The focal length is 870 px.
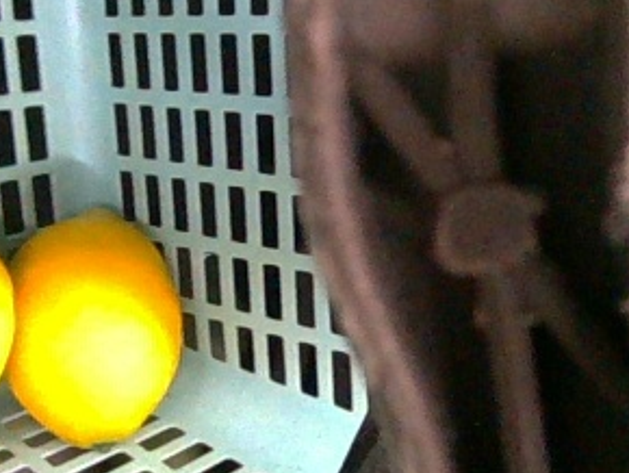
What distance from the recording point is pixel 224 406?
0.324 meters

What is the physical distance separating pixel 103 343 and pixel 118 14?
0.117 m

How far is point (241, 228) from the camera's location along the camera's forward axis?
0.297m

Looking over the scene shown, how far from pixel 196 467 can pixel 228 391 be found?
0.102 ft

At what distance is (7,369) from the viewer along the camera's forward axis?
0.296 meters

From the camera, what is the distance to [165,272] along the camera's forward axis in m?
0.324

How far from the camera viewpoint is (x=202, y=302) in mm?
324

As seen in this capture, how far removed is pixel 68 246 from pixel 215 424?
84 millimetres

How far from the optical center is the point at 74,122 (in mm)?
331

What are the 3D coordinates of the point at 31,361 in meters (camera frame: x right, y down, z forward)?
(-0.093, 0.041, 0.290)

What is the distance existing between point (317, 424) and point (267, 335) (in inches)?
1.38

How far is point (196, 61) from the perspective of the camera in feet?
0.951

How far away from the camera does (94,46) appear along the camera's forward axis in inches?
12.68

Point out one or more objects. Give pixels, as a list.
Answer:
- brown handle (495, 205)

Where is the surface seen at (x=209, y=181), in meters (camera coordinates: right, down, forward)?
(-0.036, -0.019, 0.301)
